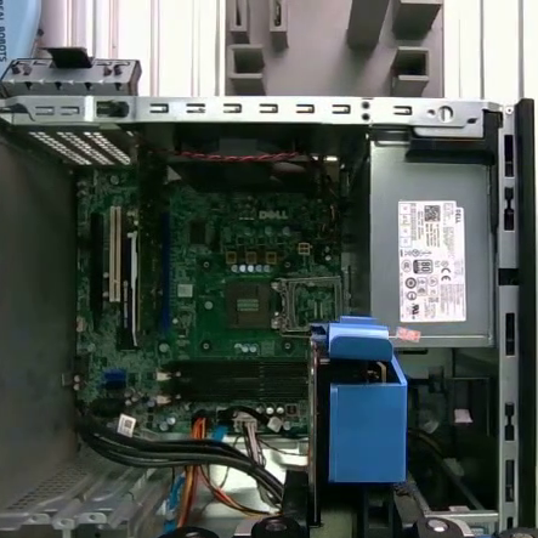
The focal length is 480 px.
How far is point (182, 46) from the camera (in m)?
0.459
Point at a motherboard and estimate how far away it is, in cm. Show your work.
Position in the image: (205, 286)
Edge pixels: (78, 299), (344, 302)
Size in pixels = sqrt((344 - 78)^2 + (302 - 299)^2) = 266 px
Real size: about 24.4 cm
Depth = focal length * real size / size in pixels = 480 * 24.4 / 266 = 44.0 cm
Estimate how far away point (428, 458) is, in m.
0.425
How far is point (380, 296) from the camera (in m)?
0.306
